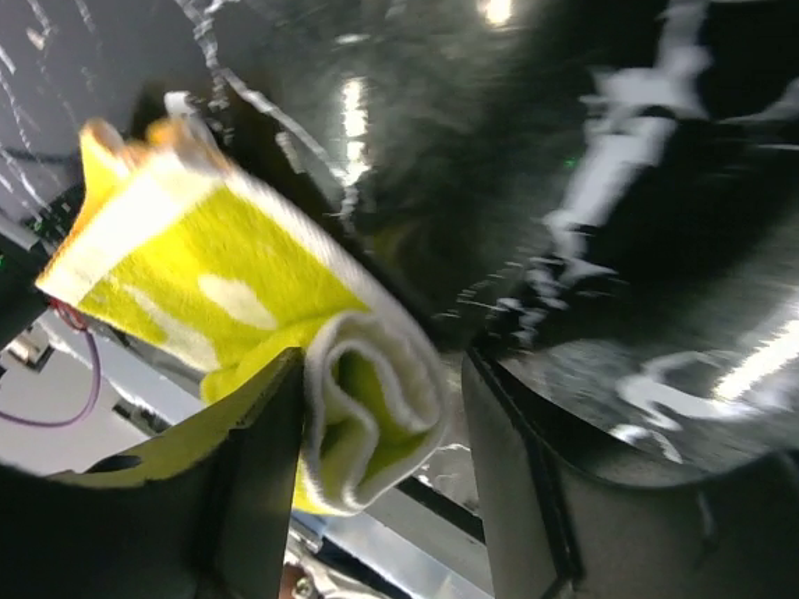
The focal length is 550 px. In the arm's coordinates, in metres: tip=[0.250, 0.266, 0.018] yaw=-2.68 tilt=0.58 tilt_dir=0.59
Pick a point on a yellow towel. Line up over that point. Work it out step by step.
Yellow towel: pixel (184, 252)
Where the gripper would land: (383, 356)
Offset right in the picture: about -0.069 m
Offset up in the picture: about 0.005 m
Picture right, in the arm's axes = (cos(yaw), sin(yaw)) = (cos(-2.68), sin(-2.68)) = (-0.895, -0.445)
Picture up, in the arm's axes = (-sin(yaw), cos(yaw)) = (0.445, -0.895)
Move = offset right * picture right + offset up * picture up = -0.069 * (-0.895, -0.445) + 0.005 * (0.445, -0.895) = (0.064, 0.026) m
New position = tip + move = (0.250, 0.266) + (0.064, 0.026) = (0.314, 0.292) m
Length of the move = sqrt(0.064^2 + 0.026^2) = 0.069 m
Lined up already (within 0.02 m)? 0.069 >= 0.02, so no
